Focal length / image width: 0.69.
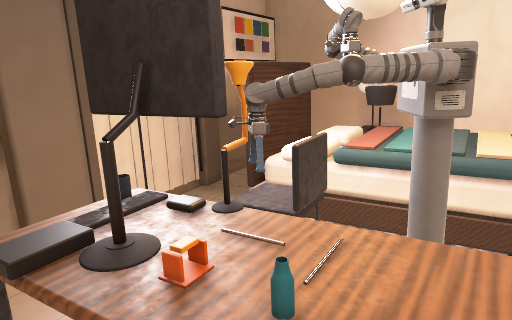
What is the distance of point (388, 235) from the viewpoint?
1056 millimetres

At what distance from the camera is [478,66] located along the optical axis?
3848 millimetres

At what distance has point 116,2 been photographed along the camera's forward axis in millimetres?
1017

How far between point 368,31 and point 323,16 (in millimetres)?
623

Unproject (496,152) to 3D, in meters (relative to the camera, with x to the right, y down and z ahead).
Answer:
(1.603, -0.050, 2.390)

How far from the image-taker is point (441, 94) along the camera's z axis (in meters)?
1.300

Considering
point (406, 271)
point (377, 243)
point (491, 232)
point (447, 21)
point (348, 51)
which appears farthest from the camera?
point (447, 21)

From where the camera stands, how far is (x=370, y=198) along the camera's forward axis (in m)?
2.804

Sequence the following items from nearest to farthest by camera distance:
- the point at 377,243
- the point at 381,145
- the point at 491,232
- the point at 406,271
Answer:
the point at 406,271 → the point at 377,243 → the point at 491,232 → the point at 381,145

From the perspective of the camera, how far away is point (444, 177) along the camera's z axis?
57.55 inches

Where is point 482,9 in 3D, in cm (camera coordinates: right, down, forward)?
(235.2, -156.3, 372.4)

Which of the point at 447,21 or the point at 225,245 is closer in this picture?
the point at 225,245

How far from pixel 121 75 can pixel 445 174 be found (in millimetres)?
1275

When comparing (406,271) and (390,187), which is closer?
(406,271)

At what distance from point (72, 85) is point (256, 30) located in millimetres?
2617

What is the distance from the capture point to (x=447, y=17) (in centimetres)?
389.9

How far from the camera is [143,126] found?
3185mm

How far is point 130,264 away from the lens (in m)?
0.935

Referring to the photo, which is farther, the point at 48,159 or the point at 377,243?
the point at 48,159

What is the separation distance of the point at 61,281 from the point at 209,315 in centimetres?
41.3

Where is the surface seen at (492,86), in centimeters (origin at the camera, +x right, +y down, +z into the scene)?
(252.0, -78.3, 382.1)

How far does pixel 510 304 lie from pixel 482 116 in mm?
3830

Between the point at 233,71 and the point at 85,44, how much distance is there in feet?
1.642
